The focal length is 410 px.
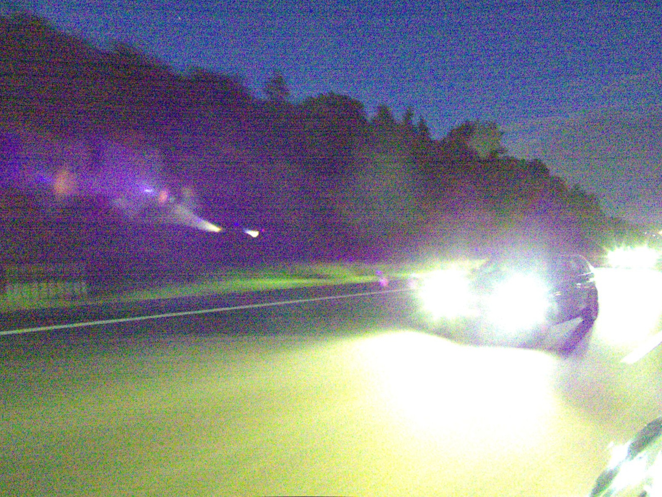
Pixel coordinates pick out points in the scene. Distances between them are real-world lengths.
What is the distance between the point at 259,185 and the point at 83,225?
10.0 meters

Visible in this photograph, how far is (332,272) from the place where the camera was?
18108 mm

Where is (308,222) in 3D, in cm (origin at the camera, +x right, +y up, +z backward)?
(-132, 148, -2417)

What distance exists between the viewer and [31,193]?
15.3 meters

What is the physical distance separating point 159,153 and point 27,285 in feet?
33.7

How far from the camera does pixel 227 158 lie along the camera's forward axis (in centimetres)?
2267

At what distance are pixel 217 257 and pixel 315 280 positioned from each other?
4.49 meters

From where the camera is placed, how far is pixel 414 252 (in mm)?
26826

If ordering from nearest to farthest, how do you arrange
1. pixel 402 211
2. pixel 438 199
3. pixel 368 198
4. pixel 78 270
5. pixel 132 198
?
pixel 78 270 < pixel 132 198 < pixel 368 198 < pixel 402 211 < pixel 438 199

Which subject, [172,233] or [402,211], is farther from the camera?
[402,211]

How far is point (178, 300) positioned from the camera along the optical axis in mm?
11023

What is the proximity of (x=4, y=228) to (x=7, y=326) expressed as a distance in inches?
320

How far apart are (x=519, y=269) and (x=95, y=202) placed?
51.1 ft

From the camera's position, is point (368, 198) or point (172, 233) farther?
point (368, 198)

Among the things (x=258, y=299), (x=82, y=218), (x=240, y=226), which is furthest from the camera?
(x=240, y=226)

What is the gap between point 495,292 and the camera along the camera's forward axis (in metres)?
7.22

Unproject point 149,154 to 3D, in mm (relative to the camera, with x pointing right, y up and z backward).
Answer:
(-8746, 4344, -19270)

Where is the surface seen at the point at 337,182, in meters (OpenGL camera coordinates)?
(0.42, 4.51, -29.40)

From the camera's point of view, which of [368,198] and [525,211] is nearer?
[368,198]

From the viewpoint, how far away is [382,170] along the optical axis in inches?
1277

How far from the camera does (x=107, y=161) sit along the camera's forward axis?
17882mm

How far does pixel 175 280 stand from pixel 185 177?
6.71 meters

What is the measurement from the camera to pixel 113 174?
17.7 m
